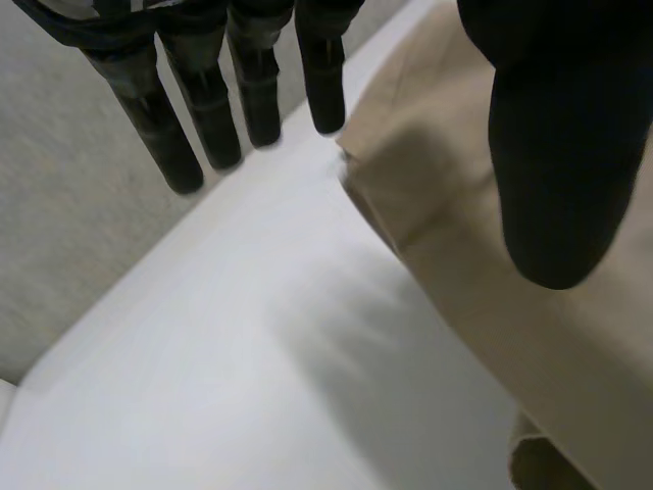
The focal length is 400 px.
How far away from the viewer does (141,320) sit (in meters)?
0.47

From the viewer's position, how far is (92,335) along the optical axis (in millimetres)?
549

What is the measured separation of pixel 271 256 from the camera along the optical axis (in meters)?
0.38

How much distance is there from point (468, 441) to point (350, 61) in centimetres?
70.1

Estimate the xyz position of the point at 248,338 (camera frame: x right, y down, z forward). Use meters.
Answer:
(-0.061, 0.070, 0.311)

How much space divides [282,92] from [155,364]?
51.6 centimetres

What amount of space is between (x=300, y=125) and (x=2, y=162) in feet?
1.39

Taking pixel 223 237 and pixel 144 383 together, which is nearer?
pixel 144 383

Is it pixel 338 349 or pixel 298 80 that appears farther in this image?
pixel 298 80

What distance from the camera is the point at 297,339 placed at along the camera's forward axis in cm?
27.5

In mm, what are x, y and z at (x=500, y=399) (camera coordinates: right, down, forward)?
(75, 65, 172)

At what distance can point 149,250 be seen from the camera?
672 millimetres

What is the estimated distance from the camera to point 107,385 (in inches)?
16.01

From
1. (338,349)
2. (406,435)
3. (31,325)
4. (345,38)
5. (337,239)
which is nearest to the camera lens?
(406,435)

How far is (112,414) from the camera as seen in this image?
0.36 meters

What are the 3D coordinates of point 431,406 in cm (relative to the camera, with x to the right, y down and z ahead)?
(4.8, 7.3, 18.5)

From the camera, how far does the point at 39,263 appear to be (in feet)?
1.98

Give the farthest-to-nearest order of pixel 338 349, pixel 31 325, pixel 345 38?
pixel 345 38, pixel 31 325, pixel 338 349

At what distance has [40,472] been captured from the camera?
0.37m

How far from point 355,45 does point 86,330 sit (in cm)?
66.6

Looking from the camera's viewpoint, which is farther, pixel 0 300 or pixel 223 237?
pixel 0 300

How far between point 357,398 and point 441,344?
53 mm

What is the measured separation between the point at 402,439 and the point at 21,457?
1.463ft
